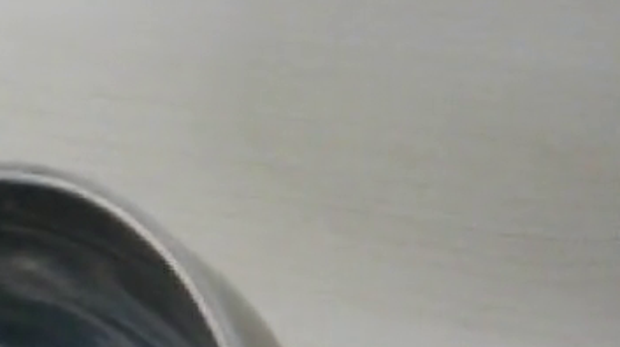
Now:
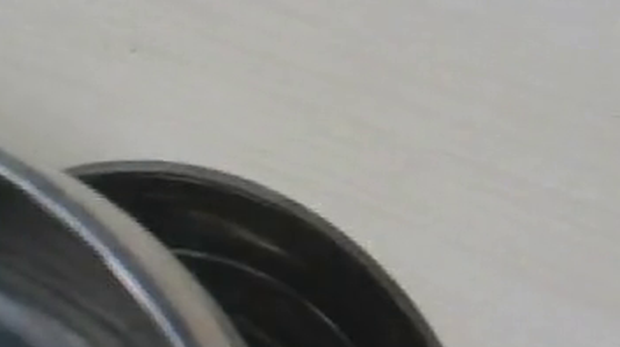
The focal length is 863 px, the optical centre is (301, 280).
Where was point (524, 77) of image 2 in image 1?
[390, 109]
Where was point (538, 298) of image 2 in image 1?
[447, 328]
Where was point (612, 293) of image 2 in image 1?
[526, 307]
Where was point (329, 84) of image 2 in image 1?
[189, 150]
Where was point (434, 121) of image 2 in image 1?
[305, 167]
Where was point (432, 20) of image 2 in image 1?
[288, 72]
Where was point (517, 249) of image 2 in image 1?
[415, 280]
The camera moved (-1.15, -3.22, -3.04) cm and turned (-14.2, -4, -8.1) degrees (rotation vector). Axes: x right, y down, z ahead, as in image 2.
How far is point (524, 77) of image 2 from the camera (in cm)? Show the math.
Match in image 1: (390, 109)
Lens distortion: small
With the camera's turn undone = (390, 109) rotated by (14.2, 4, 8.1) degrees = (503, -112)
Shift in y = -112 - 77 = -189 px
Pixels from centre = -112 - 280 = -392 px
Depth = (focal length * move down - pixels from centre * move ahead) / shift = (863 * (-3.22) - (-392) * (-3.04)) / (-189) = (-2778.86 - 1191.68) / (-189) = -3970.54 / (-189) = 21.0 cm
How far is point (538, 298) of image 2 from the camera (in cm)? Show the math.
Match in image 1: (447, 328)
Lens distortion: small
With the camera's turn undone = (447, 328) rotated by (14.2, 4, 8.1) degrees = (519, 137)
Shift in y = 137 - 298 = -161 px
Pixels from centre = 137 - 280 = -143 px
Depth = (focal length * move down - pixels from centre * move ahead) / shift = (863 * (-3.22) - (-143) * (-3.04)) / (-161) = (-2778.86 - 434.72) / (-161) = -3213.58 / (-161) = 20.0 cm
